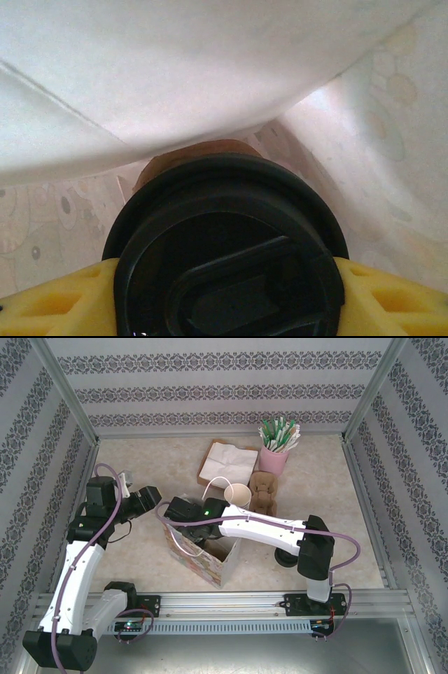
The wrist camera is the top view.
From where this photo was taken, how far away is the takeout coffee seen at (224, 238)?
a: 5cm b: 8cm c: 3cm d: 2cm
Answer:
b
What's the planar correction from the current tool axis to the takeout coffee seen at (224, 238)?
a: left by 0cm, down by 2cm b: left by 0cm, up by 2cm
Answer:
b
